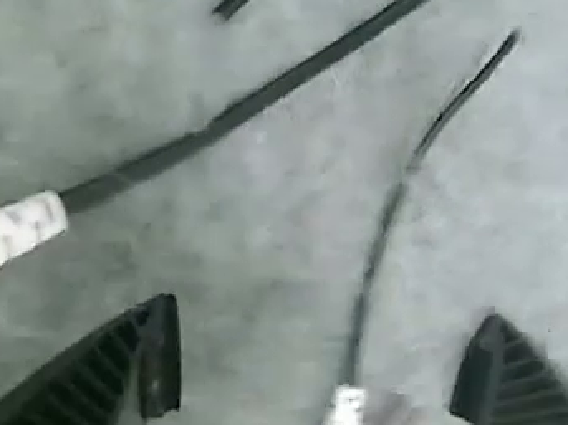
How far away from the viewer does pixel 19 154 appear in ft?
0.507

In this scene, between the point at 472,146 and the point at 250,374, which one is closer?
the point at 250,374

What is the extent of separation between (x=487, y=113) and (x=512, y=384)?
19.3 centimetres

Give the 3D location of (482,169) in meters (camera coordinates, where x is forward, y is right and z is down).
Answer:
(0.291, 0.076, -0.017)

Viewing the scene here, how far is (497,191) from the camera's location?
30.1 centimetres

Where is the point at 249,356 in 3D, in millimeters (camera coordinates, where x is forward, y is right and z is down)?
(216, -10, 42)

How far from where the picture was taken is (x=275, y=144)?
20.8 cm

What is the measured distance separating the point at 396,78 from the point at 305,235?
61mm

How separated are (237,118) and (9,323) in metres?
0.077

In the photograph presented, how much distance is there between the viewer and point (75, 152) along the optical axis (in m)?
0.164

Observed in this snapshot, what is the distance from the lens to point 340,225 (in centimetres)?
23.5

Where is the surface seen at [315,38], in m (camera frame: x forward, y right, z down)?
(0.212, 0.009, -0.049)

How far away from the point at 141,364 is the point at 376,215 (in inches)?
5.74

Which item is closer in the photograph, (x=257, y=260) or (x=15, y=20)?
(x=15, y=20)

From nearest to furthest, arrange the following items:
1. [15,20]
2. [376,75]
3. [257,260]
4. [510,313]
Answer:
[15,20] < [257,260] < [376,75] < [510,313]

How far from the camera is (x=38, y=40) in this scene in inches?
6.04

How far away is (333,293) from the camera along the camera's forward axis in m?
0.238

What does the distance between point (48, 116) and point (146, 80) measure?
0.026m

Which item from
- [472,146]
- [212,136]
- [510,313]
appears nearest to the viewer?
[212,136]

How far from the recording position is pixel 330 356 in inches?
9.59

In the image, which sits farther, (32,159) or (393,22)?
(393,22)

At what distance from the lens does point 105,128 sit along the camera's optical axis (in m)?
0.168

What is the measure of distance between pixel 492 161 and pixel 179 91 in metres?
0.156
